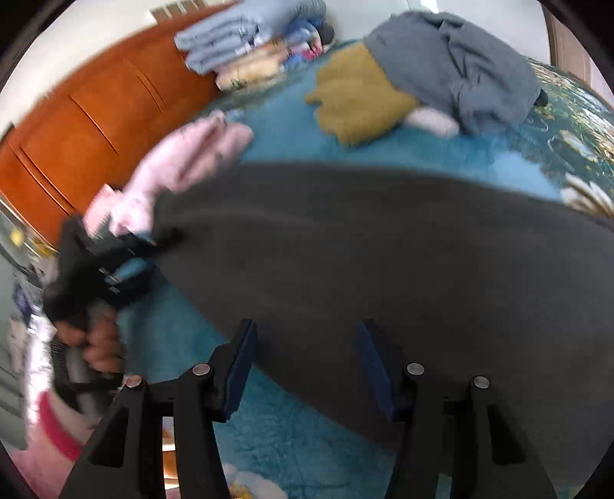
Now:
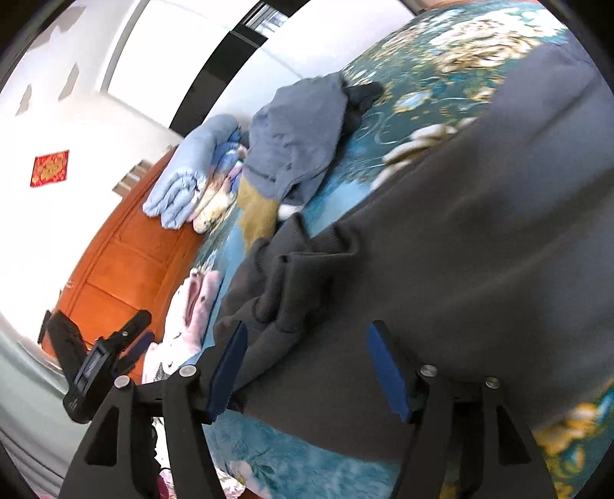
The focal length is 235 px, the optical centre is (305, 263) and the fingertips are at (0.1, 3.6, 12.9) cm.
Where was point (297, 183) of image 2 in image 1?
[492, 113]
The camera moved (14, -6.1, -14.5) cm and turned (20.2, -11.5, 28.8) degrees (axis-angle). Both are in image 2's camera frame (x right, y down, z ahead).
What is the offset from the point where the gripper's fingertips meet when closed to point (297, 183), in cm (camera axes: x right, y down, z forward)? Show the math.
Match in image 1: (492, 113)
Lens distortion: too large to triangulate
Depth by eye ≈ 30.7 cm
Right of the camera ≈ -1.1 cm
Down from the camera ≈ -10.9 cm
Offset = (right, down, depth) − fingertips = (-1.1, -10.9, 30.7) − (0.1, 3.6, 12.9) = (-1.2, -14.5, 17.8) cm
Between the fingers? no
